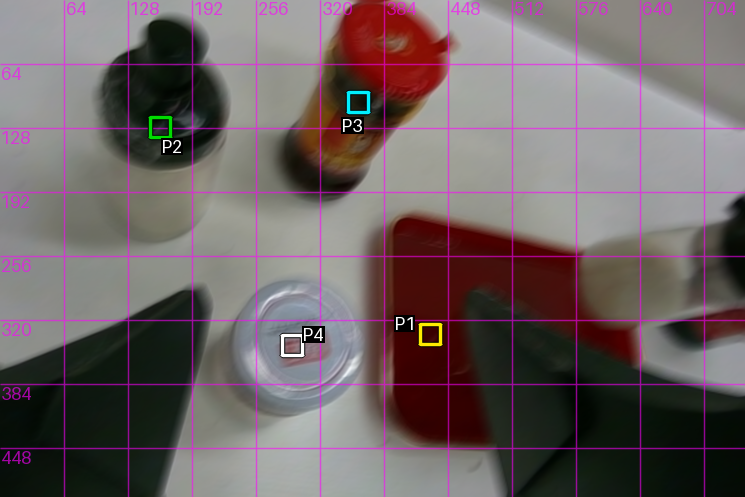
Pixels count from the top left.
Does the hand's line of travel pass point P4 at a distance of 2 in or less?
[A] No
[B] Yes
A
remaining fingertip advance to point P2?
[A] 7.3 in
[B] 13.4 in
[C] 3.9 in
C
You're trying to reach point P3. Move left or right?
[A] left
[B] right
B
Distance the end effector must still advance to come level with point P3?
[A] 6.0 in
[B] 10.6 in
A
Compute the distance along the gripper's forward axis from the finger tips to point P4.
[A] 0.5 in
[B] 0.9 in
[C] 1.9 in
B
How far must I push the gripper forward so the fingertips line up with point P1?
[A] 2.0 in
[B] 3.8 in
B
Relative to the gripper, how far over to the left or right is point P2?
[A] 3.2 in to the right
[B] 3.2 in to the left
B
